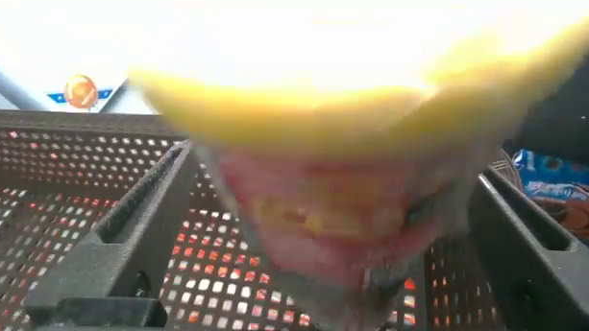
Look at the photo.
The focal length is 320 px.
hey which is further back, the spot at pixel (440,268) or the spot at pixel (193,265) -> the spot at pixel (193,265)
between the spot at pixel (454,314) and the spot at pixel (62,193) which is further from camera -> the spot at pixel (62,193)
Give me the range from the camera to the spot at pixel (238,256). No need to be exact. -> 25cm
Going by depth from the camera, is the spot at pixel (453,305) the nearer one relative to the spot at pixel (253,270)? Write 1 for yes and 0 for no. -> 1
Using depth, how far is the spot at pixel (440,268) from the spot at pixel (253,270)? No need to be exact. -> 14cm
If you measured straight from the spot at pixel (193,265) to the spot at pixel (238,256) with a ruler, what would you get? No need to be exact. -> 4cm
